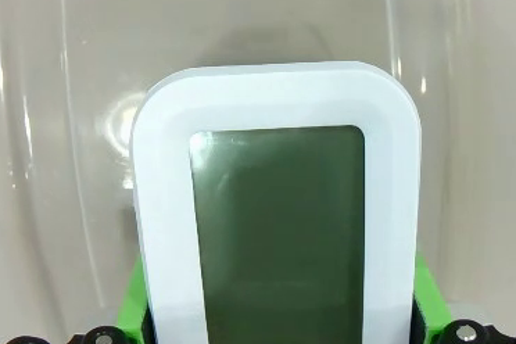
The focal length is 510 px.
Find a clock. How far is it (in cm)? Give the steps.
Pixel: (276, 239)
Opposite edges: (142, 250), (416, 244)
Apparent size = sqrt((416 - 142)^2 + (250 - 244)^2) = 274 px
Real size: about 6.1 cm
Distance from the camera = focal length * real size / apparent size = 510 * 6.1 / 274 = 11.4 cm
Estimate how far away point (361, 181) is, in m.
0.107
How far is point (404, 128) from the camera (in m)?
0.106
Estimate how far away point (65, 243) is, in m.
0.179
